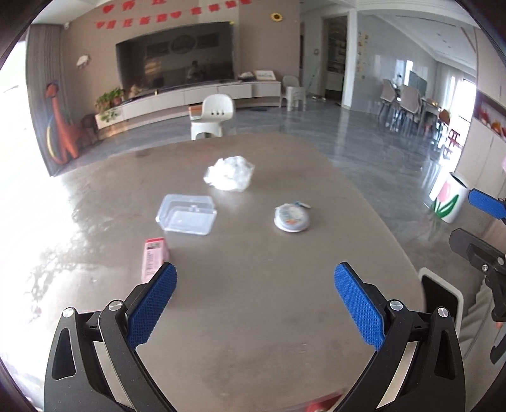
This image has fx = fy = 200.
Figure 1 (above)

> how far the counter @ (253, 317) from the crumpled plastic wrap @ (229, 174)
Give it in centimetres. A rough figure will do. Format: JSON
{"estimate_cm": 24}
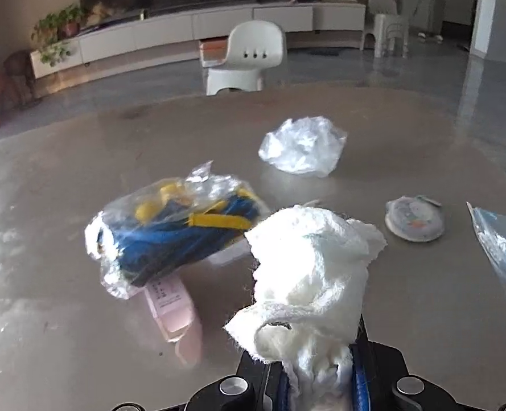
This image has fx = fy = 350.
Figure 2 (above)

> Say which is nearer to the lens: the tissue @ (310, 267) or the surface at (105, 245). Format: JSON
{"estimate": "tissue @ (310, 267)"}
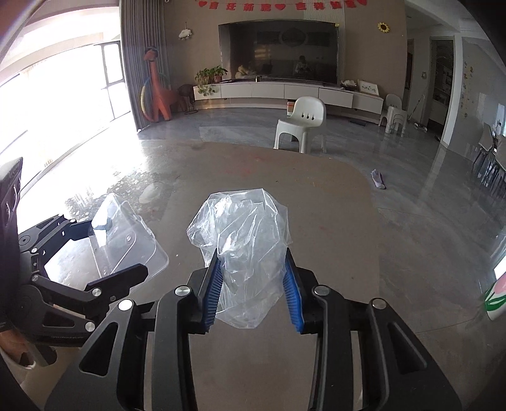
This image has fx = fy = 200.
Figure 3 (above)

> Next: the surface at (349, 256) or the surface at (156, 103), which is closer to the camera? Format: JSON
{"estimate": "surface at (349, 256)"}
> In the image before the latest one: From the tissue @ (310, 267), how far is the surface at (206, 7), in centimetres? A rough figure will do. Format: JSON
{"estimate_cm": 273}
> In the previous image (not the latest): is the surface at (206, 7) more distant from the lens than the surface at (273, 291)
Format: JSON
{"estimate": true}
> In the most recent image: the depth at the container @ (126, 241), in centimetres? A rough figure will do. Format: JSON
{"estimate_cm": 16}
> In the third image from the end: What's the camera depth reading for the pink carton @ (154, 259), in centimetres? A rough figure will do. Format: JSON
{"estimate_cm": 22}
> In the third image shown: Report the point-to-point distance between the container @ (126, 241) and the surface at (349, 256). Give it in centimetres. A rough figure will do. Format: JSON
{"estimate_cm": 33}
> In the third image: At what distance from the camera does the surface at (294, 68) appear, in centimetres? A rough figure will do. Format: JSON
{"estimate_cm": 201}
